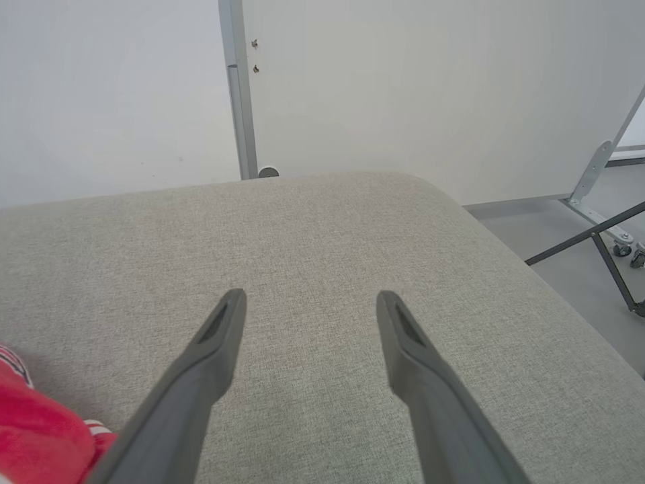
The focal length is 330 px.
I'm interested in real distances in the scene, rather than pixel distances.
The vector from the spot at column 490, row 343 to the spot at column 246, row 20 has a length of 54 centimetres.
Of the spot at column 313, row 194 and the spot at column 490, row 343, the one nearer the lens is the spot at column 490, row 343.
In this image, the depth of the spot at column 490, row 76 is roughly 67 centimetres.
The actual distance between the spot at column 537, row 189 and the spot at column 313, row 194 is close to 82 centimetres.
